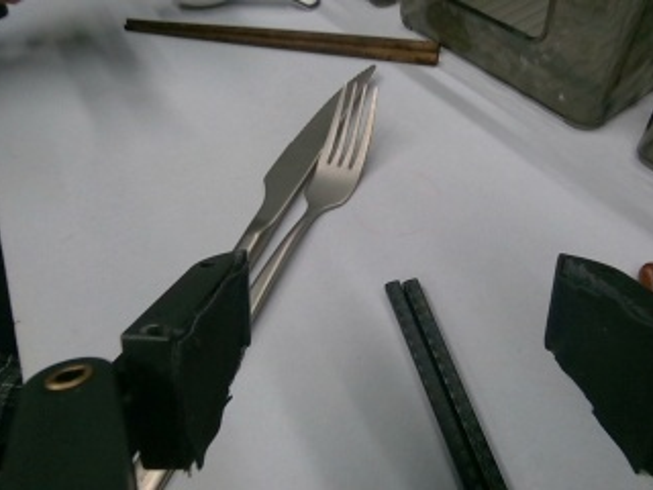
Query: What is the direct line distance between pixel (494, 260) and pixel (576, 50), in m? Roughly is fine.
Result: Looks like 0.10 m.
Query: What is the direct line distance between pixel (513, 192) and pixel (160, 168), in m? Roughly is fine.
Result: Looks like 0.18 m.
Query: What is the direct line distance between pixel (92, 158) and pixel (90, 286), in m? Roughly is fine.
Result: Looks like 0.10 m.
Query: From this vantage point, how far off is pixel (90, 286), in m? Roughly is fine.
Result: Somewhere near 0.21 m.
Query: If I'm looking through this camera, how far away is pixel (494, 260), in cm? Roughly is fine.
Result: Approximately 17 cm.
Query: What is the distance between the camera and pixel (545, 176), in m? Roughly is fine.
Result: Somewhere near 0.19 m.
